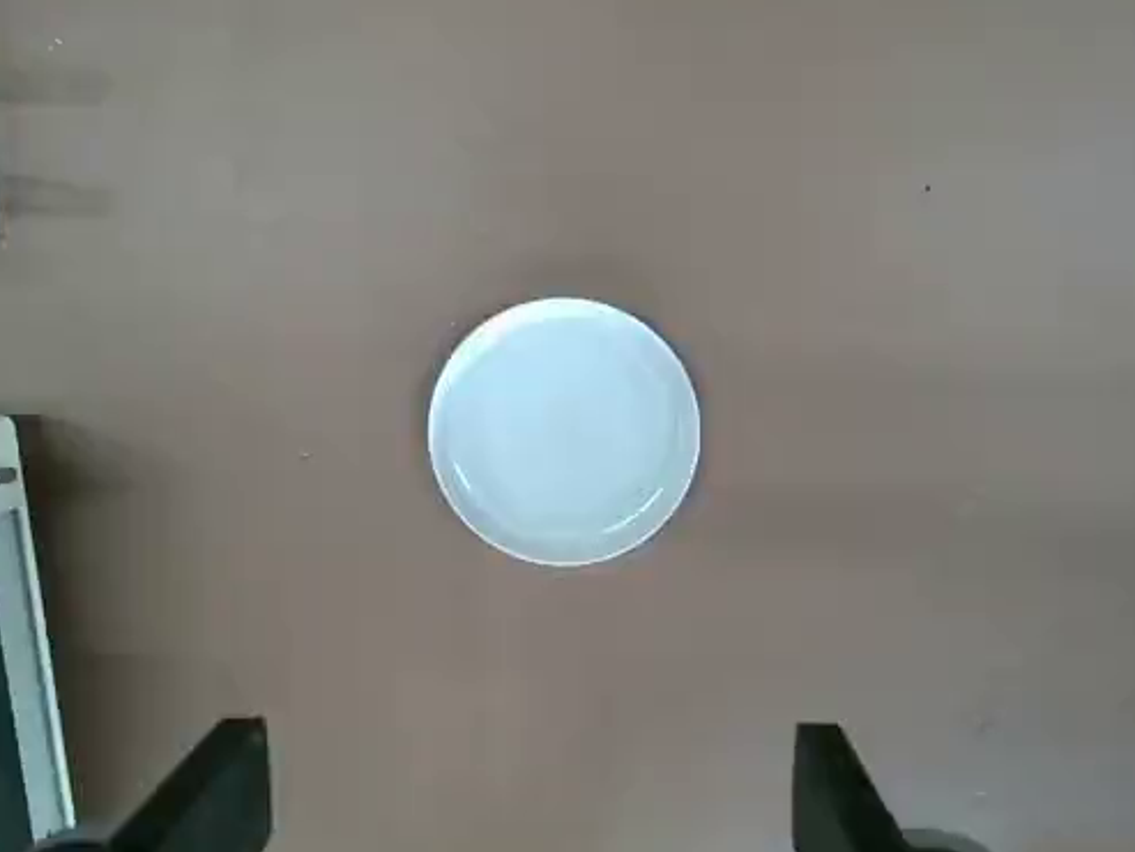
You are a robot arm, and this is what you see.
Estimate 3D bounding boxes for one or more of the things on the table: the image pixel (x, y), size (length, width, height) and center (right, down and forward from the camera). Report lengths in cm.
- white plate: [565, 431], [18.1, 18.1, 1.6], [-0.2, 0.5, 62.3] cm

